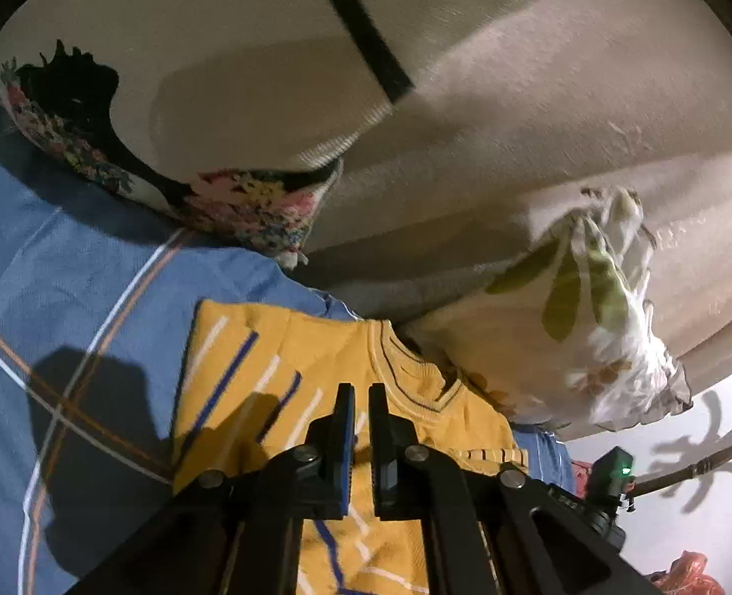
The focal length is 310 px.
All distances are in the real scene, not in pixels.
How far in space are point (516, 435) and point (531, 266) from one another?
1.097 ft

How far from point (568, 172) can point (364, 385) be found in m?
0.215

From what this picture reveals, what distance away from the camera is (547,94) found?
0.420 ft

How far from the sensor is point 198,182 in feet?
0.456

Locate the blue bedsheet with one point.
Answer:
[66, 275]

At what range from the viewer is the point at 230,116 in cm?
9.7

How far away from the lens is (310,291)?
25.8 centimetres

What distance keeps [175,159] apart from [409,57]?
0.376ft

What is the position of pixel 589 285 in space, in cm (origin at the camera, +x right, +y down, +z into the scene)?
(15.4, -1.0, 17.2)

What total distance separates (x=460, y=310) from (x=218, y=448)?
21.5 centimetres

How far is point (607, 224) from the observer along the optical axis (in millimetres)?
148

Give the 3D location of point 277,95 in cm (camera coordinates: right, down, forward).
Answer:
(-3.1, -7.3, 9.0)

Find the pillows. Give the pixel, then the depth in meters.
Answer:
(580,335), 0.203 meters

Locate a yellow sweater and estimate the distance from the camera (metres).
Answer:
(275, 355), 0.185 metres

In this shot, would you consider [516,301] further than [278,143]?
Yes

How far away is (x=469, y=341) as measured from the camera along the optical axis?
0.284m

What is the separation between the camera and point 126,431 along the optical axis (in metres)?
0.119

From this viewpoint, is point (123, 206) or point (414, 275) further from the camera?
point (414, 275)

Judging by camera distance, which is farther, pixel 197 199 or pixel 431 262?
pixel 431 262

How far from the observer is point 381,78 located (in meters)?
0.087
